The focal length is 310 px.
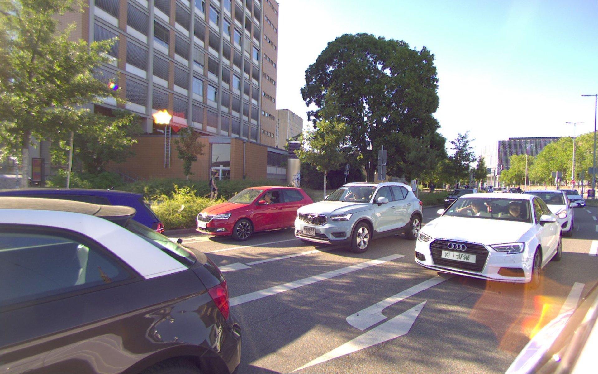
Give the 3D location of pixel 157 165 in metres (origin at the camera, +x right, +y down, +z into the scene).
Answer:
(-12.86, -1.60, 28.88)

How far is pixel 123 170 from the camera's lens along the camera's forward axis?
97.4 feet

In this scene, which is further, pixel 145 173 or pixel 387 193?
pixel 145 173

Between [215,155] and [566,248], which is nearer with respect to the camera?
[566,248]

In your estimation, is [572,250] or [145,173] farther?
[145,173]

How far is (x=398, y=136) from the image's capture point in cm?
3060

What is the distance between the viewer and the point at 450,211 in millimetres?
6175

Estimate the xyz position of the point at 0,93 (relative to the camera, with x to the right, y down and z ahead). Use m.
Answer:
(-6.64, -1.96, 6.98)

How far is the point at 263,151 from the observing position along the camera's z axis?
3223 cm

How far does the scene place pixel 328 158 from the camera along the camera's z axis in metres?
16.0

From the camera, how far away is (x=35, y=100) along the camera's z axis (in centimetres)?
747

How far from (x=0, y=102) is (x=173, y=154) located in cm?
2204

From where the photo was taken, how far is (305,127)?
50.9 feet

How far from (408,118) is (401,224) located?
26957mm

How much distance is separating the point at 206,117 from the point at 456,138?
3170 centimetres

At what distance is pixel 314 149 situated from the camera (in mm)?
15863

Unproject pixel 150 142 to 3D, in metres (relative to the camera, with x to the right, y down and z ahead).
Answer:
(-13.58, -3.69, 29.06)

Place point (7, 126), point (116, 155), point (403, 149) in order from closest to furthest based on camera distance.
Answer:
point (7, 126)
point (116, 155)
point (403, 149)

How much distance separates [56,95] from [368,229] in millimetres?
8510

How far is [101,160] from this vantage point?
26151 millimetres

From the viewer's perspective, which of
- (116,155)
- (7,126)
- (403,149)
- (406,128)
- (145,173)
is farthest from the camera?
(403,149)

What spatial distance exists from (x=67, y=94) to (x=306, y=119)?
31.2ft

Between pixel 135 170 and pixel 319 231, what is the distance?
27380 mm
